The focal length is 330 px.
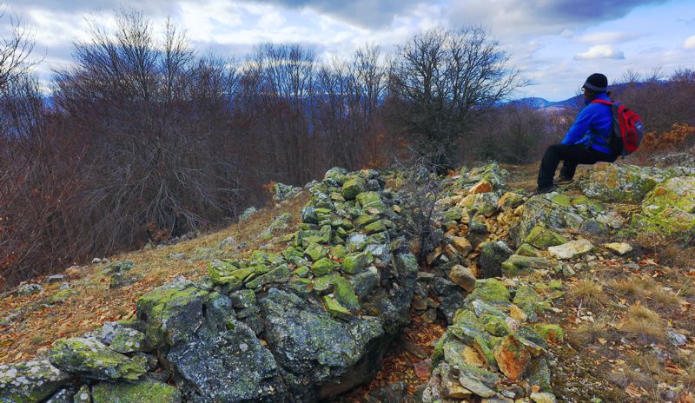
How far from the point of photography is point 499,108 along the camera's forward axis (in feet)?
58.5

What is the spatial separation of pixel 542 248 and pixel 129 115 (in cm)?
1568

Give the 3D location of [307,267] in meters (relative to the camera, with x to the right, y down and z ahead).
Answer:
(-0.58, 0.93, 4.66)

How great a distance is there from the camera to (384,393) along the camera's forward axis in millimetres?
4051

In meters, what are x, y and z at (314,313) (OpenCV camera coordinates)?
(-0.40, 1.37, 4.02)

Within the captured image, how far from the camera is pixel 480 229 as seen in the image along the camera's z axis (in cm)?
684

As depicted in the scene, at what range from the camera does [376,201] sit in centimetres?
687

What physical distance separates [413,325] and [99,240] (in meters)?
12.4

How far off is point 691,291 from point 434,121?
46.1 ft

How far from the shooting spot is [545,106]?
3994 centimetres

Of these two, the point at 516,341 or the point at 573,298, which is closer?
the point at 516,341

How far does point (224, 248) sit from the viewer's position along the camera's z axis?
22.6ft

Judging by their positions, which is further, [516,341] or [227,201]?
[227,201]

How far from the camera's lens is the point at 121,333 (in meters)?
3.31

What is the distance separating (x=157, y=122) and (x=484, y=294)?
14866 mm

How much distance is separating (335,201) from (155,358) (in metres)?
4.69

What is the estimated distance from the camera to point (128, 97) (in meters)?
14.3

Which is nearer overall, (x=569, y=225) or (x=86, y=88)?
(x=569, y=225)

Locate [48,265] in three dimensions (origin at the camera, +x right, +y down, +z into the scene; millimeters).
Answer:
(-8165, 1742, 8914)

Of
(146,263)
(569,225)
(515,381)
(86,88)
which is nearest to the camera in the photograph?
(515,381)

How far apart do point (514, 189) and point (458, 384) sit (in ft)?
21.0

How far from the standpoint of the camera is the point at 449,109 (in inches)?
651

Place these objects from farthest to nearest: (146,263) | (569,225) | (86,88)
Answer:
(86,88), (146,263), (569,225)
